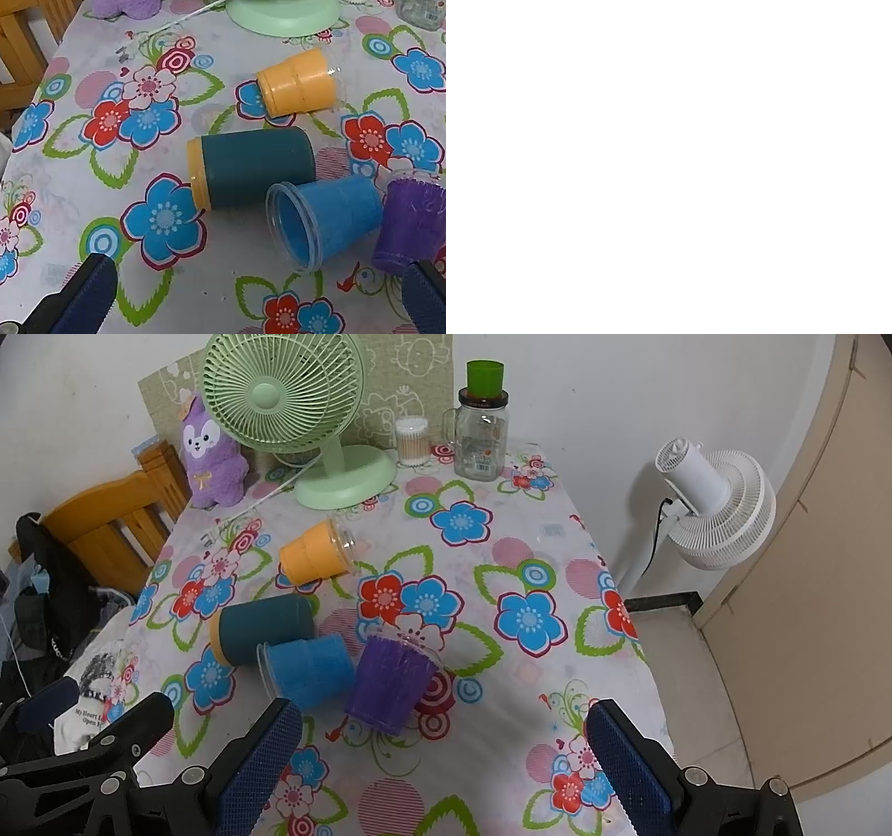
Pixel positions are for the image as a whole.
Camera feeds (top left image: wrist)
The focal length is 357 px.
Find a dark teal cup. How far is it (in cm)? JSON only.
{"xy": [253, 165], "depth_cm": 30.3}
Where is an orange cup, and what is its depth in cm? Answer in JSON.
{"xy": [299, 89], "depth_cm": 35.7}
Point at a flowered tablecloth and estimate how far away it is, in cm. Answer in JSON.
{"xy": [195, 331], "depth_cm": 27.1}
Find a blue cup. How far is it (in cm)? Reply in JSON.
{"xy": [325, 223], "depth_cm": 26.0}
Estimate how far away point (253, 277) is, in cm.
29.9
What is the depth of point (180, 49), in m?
0.47
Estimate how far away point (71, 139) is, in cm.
38.3
